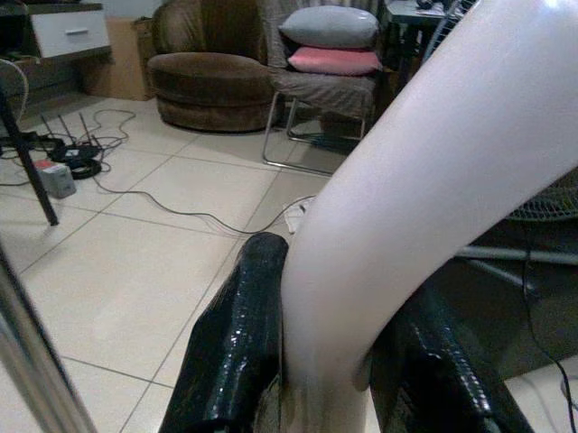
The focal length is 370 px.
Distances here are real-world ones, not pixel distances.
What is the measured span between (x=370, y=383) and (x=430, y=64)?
0.063 metres

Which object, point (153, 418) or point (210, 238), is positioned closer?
point (153, 418)

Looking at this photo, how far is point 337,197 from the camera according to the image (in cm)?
6.2

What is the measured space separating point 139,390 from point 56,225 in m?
0.668

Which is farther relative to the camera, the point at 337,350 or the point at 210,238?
the point at 210,238

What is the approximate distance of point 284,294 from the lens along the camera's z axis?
2.67 inches

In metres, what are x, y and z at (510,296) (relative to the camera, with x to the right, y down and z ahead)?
(0.385, 0.147, 0.636)

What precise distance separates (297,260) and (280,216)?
1186 mm

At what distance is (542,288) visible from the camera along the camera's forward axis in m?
0.617

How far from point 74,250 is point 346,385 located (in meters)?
1.177

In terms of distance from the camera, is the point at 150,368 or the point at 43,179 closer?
the point at 150,368

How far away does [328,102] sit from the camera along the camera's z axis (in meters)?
1.387

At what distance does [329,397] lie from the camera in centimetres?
7.2

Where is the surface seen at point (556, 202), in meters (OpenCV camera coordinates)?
(0.459, -0.017, 0.628)

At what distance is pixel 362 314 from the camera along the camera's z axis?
62 mm

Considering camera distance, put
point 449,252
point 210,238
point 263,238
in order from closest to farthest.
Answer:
point 449,252 < point 263,238 < point 210,238

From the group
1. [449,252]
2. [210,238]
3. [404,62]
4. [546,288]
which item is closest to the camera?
[449,252]

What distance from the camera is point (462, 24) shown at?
0.068 metres

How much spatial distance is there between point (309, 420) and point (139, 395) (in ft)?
2.634

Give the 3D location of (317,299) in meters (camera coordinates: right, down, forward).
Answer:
(0.005, 0.015, 0.063)

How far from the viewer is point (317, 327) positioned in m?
0.064

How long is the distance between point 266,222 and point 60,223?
0.658 m

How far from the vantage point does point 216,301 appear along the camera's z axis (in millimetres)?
65
